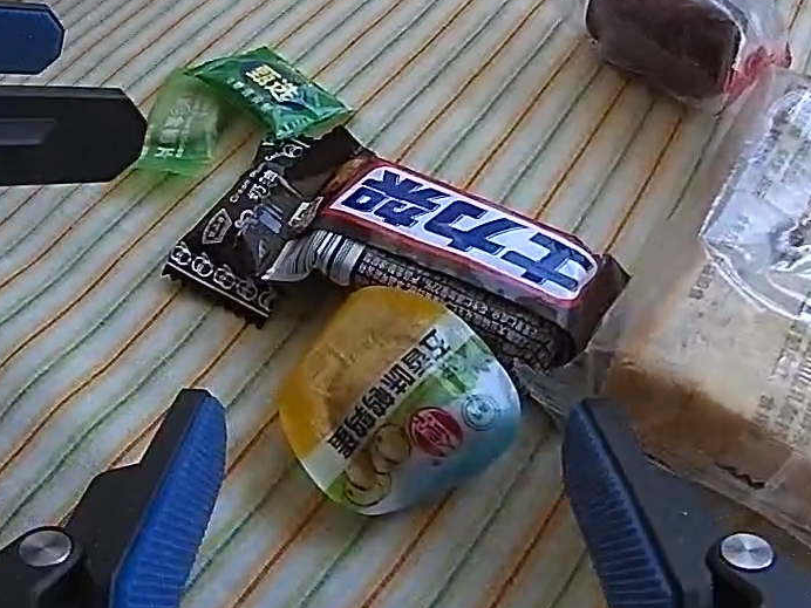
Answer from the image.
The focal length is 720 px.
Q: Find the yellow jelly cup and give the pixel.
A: x=401, y=416
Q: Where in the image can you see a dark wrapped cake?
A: x=663, y=26
